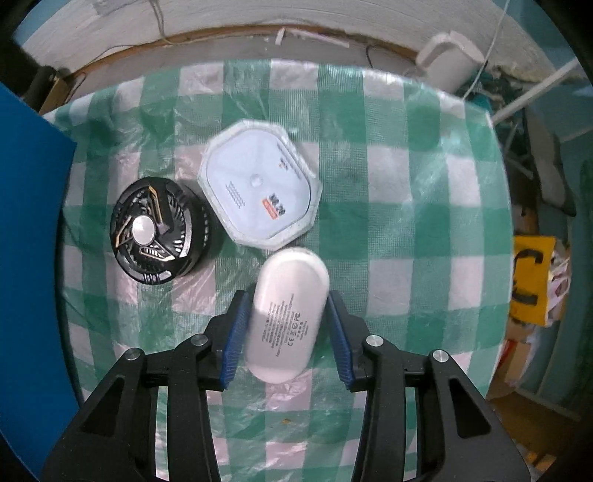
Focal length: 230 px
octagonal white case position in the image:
(259, 193)
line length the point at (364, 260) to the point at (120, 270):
16.2cm
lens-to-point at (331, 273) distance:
13.0cm
